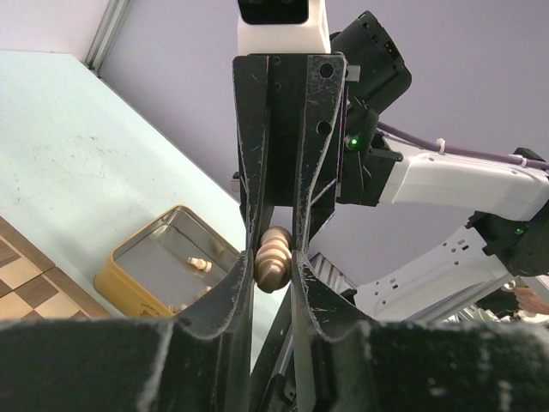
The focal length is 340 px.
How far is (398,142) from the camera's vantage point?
33.6cm

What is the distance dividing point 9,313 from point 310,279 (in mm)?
358

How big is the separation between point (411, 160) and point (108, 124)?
0.587m

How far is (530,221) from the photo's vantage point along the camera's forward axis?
14.39 inches

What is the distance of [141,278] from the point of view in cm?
46.9

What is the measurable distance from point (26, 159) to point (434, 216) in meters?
0.767

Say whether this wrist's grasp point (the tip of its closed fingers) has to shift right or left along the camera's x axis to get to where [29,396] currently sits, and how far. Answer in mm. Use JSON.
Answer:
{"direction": "left", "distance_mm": 20}

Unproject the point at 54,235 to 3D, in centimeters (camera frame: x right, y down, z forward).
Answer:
(-29.1, 3.6, 43.4)

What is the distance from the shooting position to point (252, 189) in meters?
0.183

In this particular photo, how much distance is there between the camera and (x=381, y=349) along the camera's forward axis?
3.2cm

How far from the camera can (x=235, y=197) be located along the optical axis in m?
0.812

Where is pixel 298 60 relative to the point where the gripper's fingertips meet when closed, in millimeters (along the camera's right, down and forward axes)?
(14, -105, 47)

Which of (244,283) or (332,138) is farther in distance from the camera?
(332,138)

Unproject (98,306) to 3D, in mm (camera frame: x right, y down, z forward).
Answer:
(-206, 113, 383)

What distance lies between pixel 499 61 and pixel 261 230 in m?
0.664

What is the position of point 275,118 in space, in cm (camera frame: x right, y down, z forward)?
(-0.1, -5.5, 20.7)

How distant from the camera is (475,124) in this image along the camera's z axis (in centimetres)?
65.7

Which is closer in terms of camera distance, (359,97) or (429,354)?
(429,354)

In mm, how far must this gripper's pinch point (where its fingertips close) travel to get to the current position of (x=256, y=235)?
23

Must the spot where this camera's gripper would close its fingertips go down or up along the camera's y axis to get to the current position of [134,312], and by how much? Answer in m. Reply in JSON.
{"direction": "down", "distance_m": 0.114}

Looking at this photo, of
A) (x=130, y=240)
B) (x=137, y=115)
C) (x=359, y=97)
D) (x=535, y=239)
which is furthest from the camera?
(x=137, y=115)

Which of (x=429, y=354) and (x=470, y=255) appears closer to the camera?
(x=429, y=354)

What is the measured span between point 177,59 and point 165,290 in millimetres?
538

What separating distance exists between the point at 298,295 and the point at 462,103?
70.2 cm

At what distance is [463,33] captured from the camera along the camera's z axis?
1.995 ft

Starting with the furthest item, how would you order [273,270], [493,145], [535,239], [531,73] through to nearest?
[493,145] → [531,73] → [535,239] → [273,270]

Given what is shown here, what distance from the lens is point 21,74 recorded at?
0.593 metres
